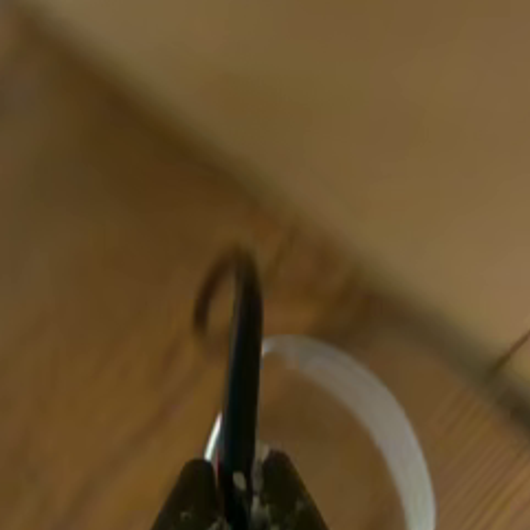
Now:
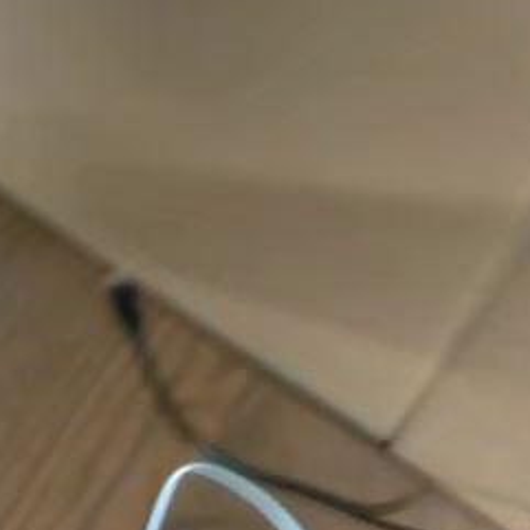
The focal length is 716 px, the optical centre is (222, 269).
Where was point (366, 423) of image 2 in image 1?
[481, 338]
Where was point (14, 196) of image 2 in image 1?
[117, 68]
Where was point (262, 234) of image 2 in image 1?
[415, 85]
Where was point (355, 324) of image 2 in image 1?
[504, 203]
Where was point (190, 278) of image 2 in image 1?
[305, 156]
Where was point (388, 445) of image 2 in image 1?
[499, 362]
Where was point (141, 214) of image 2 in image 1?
[265, 73]
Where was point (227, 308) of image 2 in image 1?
[342, 194]
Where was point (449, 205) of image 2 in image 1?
out of view
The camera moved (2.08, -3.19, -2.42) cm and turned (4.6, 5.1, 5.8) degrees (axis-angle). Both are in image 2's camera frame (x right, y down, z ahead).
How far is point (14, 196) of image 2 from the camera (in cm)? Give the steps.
Match in image 1: (117, 68)
Lens distortion: small
Corrected for the turn = (117, 68) rotated by (-4.6, -5.1, -5.8) degrees = (36, 140)
Parallax in y = 140 − 196 = -56 px
Pixels from centre = 140 − 269 = -129 px
Depth = (focal length × move down − pixels from centre × move ahead) ÷ parallax = (716 × (-3.19) − (-129) × (-2.42)) ÷ (-56) = (-2284.04 − 312.18) ÷ (-56) = -2596.22 ÷ (-56) = 46.4 cm
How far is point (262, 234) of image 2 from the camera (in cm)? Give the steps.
Match in image 1: (415, 85)
Lens distortion: small
Corrected for the turn = (415, 85) rotated by (-4.6, -5.1, -5.8) degrees = (329, 133)
Parallax in y = 133 − 234 = -101 px
Pixels from centre = 133 − 269 = -136 px
Depth = (focal length × move down − pixels from centre × move ahead) ÷ parallax = (716 × (-3.19) − (-136) × (-2.42)) ÷ (-101) = (-2284.04 − 329.12) ÷ (-101) = -2613.16 ÷ (-101) = 25.9 cm
